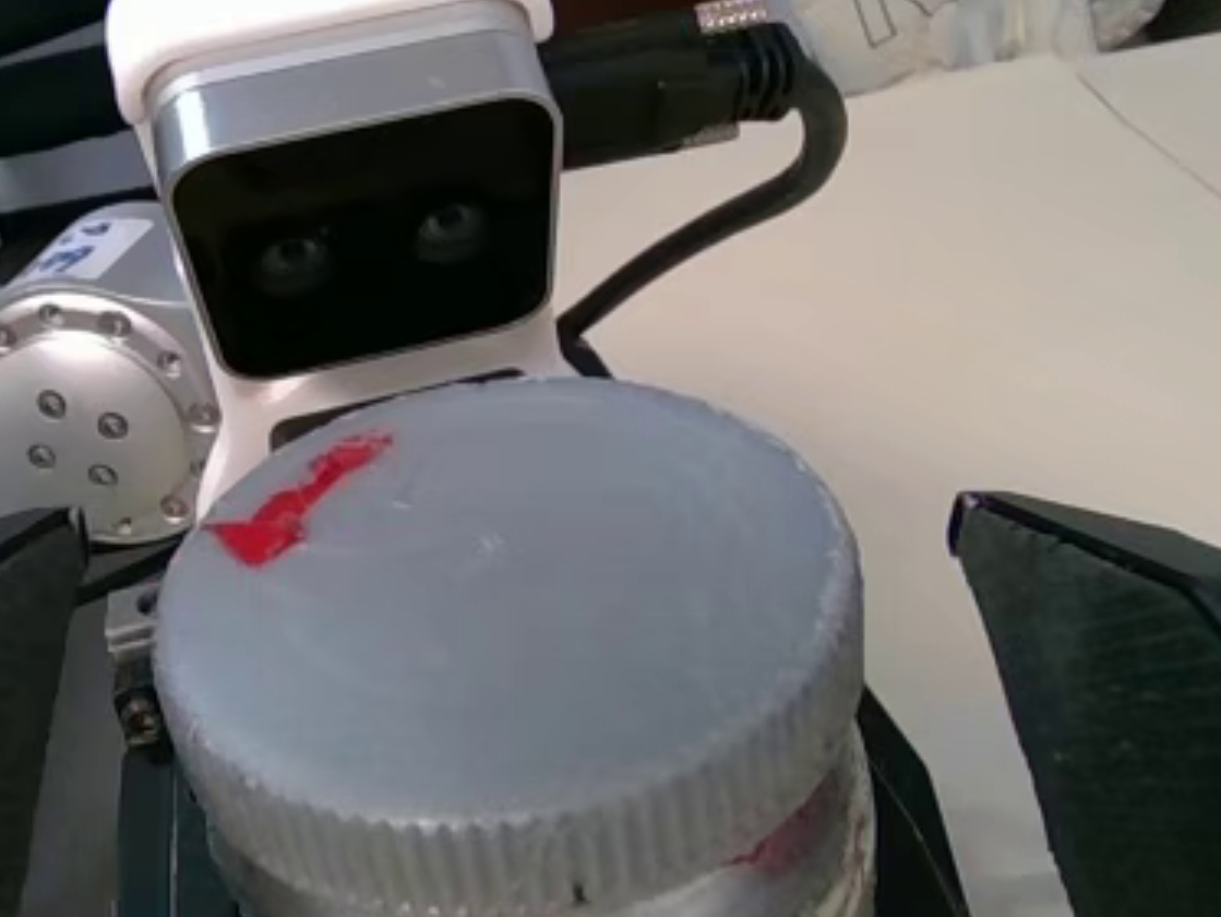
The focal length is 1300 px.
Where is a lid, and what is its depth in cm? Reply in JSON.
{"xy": [505, 656], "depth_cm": 7.2}
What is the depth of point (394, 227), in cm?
13.8
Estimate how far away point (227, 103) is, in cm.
12.5
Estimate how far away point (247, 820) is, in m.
0.072
